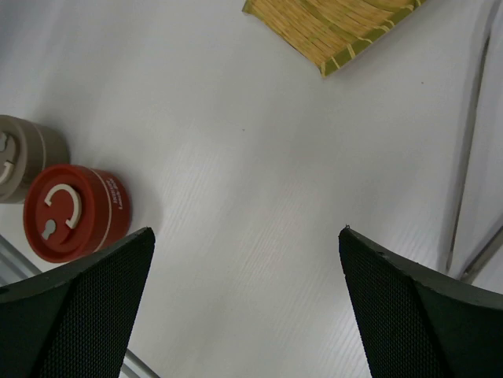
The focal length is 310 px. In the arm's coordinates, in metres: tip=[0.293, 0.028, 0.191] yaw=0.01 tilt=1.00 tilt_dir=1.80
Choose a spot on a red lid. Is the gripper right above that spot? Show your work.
Red lid: pixel (64, 209)
Going straight down, the gripper lands at: (299, 226)
Offset right in the picture ≈ -0.262 m
Offset up in the picture ≈ 0.016 m
Picture right, in the arm's axes = (cos(yaw), sin(yaw)) = (cos(0.01), sin(0.01)) = (1.000, 0.010)
Picture up, in the arm's axes = (-sin(yaw), cos(yaw)) = (-0.010, 1.000)
Move = offset right * picture right + offset up * picture up = -0.262 * (1.000, 0.010) + 0.016 * (-0.010, 1.000) = (-0.262, 0.013) m
Goal = tip + move = (0.293, 0.028) + (-0.262, 0.013) = (0.031, 0.041) m
Length of the move = sqrt((-0.262)^2 + 0.013^2) = 0.262 m
Lined up (within 0.02 m)? 0.262 >= 0.02, so no
